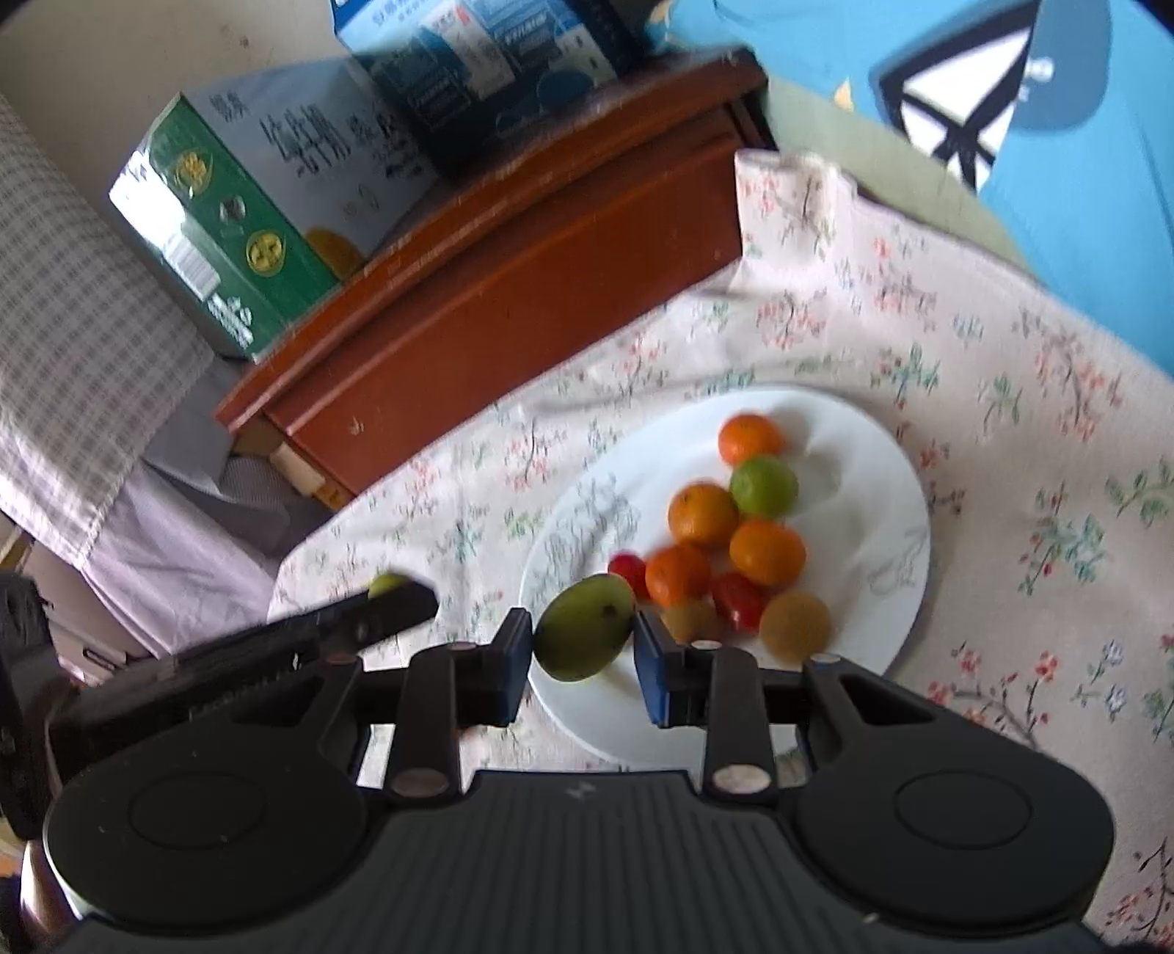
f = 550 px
<question>Is the green fruit seen at [585, 627]'s width under 0.051 m?</question>
<answer>yes</answer>
<question>How long is the green fruit seen at [585, 627], in m? Tell me briefly.</question>
<answer>About 0.032 m.</answer>
<question>Is the green fruit seen at [585, 627] or the white plate seen at [862, 518] the nearer one? Tell me briefly.</question>
<answer>The green fruit, it seems.</answer>
<question>What depth would a depth sensor at the camera report for the small fruit seen at [768, 555], in m? Tell me briefly.</question>
<answer>The depth is 0.209 m.</answer>
